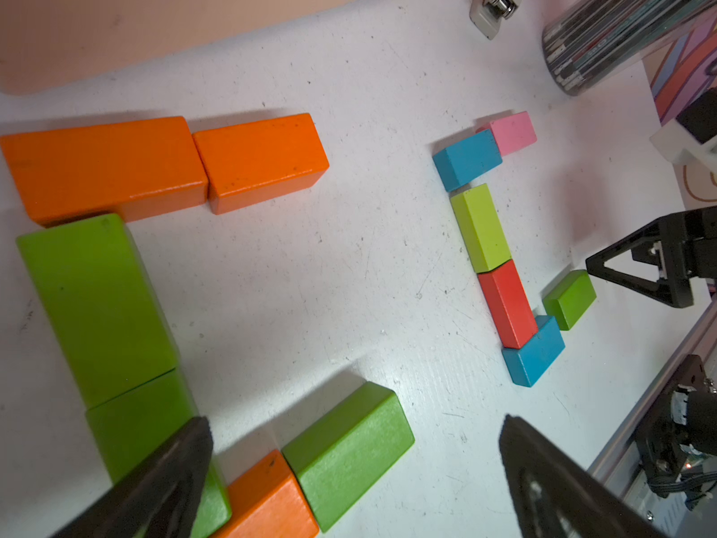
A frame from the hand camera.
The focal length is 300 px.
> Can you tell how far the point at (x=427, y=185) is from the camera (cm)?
22.4cm
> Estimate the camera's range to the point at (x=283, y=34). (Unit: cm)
18.1cm
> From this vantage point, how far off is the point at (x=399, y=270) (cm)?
20.3cm
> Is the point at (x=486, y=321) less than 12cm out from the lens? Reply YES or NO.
NO
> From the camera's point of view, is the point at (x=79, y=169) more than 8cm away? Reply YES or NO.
YES
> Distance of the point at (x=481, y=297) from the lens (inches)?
9.4in
